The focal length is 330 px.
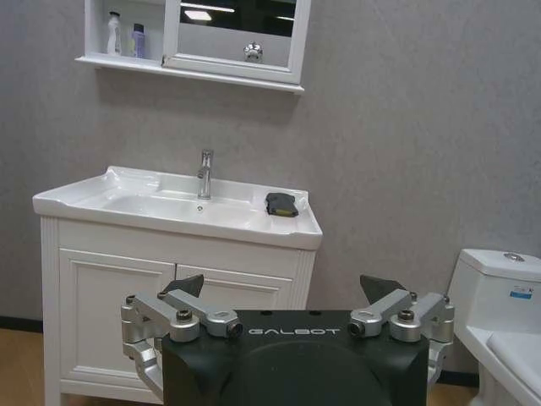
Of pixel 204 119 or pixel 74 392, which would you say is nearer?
pixel 74 392

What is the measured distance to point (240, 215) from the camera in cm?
116.1

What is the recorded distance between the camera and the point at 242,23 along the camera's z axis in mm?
1080

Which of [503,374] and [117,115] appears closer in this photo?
[503,374]

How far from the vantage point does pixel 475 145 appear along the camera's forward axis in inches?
48.02

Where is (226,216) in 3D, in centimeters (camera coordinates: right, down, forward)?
(-13.9, 4.2, 115.8)

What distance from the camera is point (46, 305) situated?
2.943 feet

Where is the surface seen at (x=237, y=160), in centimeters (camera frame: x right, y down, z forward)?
(-10.7, -17.0, 126.0)

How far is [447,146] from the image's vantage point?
122.4 centimetres

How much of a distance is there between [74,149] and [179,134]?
409 millimetres

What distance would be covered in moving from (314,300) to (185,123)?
0.873 metres

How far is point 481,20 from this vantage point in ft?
3.696

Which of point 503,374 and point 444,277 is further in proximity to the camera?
point 444,277

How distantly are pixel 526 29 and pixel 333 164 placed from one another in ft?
2.599

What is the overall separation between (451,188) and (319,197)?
0.506 metres

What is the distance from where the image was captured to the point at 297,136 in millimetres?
1233

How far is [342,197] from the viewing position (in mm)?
1280

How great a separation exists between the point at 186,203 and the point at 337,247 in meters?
0.615

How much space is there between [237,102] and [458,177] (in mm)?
882

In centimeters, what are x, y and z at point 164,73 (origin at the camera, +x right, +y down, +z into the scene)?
(-33.0, -42.9, 107.0)

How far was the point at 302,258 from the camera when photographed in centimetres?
85.6
